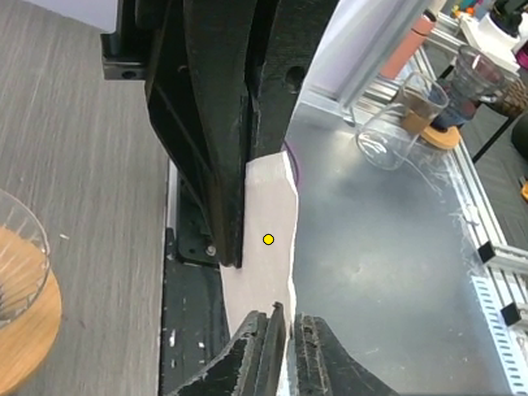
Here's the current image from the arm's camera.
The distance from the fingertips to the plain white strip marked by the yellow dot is 0.044 m.
